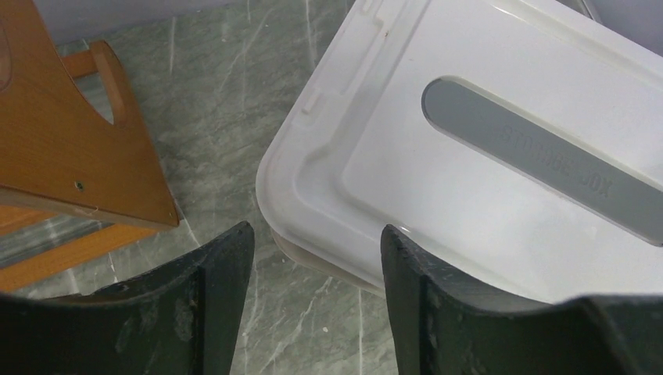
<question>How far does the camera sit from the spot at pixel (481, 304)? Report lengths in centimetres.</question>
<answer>The depth is 6.4 centimetres.</answer>
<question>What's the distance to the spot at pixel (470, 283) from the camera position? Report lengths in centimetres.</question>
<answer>Close to 8.2 centimetres.</answer>
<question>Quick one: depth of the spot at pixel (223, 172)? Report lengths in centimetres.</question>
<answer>Close to 33.3 centimetres.</answer>
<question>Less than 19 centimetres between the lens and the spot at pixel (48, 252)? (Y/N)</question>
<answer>N</answer>
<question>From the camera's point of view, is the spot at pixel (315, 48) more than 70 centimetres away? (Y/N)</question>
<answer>N</answer>
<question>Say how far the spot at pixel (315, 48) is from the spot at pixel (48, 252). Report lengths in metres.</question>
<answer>It's about 0.317 metres.</answer>
